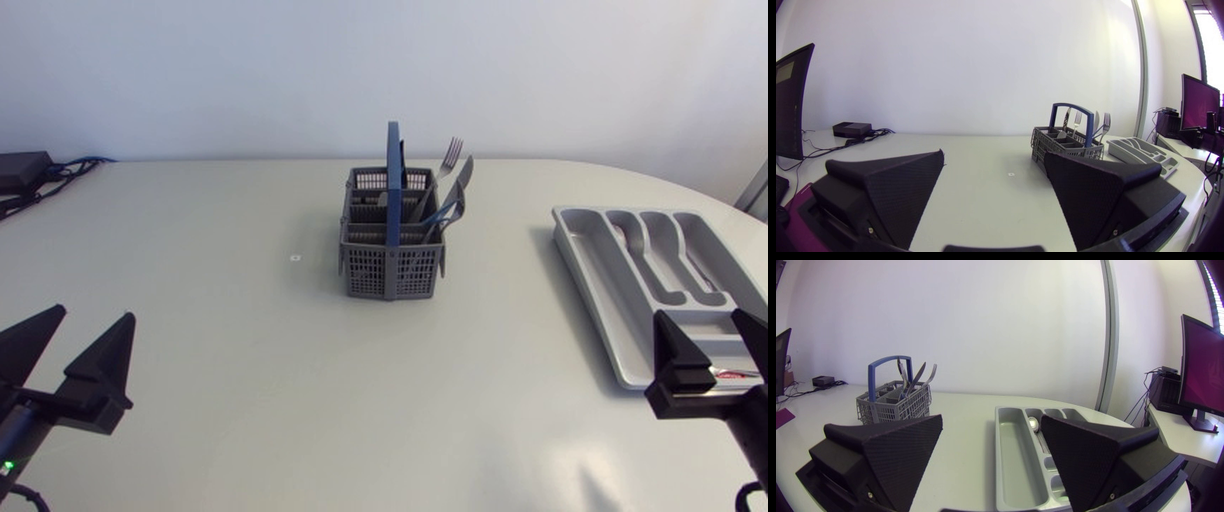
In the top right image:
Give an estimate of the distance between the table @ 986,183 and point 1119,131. The distance is about 118.0 cm.
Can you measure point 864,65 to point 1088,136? I get 108.4 cm.
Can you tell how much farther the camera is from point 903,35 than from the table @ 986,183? My estimate is 26.7 cm.
